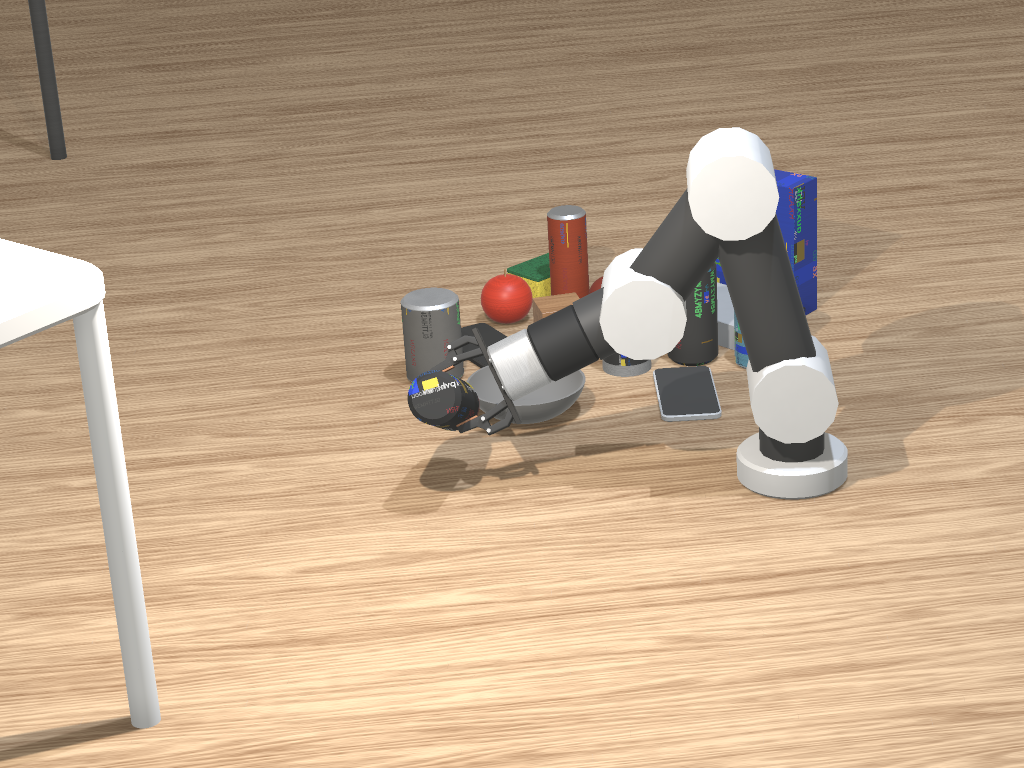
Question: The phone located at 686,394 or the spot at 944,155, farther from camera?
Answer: The spot at 944,155

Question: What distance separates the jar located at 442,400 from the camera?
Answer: About 2.4m

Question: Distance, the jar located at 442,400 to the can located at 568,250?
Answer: About 0.6m

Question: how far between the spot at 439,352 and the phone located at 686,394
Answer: About 0.3m

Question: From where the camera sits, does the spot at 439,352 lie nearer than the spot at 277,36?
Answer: Yes

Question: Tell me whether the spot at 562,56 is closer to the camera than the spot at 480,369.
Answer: No

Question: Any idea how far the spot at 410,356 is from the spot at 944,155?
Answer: About 1.2m

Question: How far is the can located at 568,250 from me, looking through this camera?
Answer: About 3.0m

